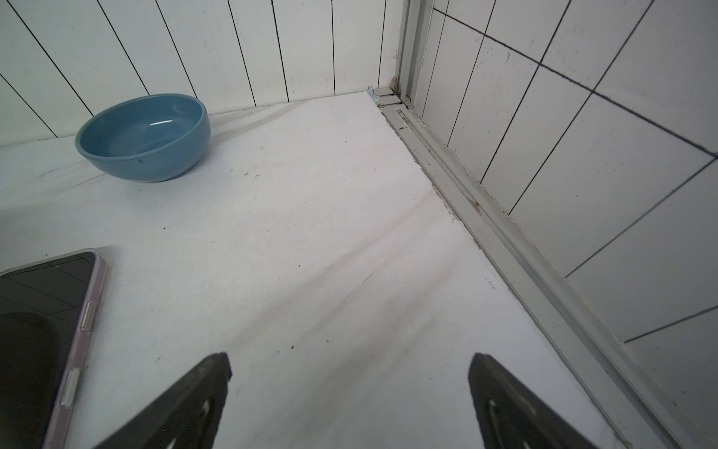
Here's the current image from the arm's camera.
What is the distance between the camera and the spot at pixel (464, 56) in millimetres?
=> The camera is 325 mm from the spot at pixel (464, 56).
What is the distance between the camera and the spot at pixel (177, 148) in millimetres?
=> The camera is 236 mm from the spot at pixel (177, 148).
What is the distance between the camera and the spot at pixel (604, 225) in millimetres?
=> The camera is 216 mm from the spot at pixel (604, 225).
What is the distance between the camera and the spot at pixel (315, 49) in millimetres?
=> The camera is 370 mm from the spot at pixel (315, 49).
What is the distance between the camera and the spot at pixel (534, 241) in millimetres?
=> The camera is 268 mm from the spot at pixel (534, 241).
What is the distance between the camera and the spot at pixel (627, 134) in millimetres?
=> The camera is 191 mm from the spot at pixel (627, 134).
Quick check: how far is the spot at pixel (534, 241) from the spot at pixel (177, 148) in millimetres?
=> Roughly 371 mm in a straight line.
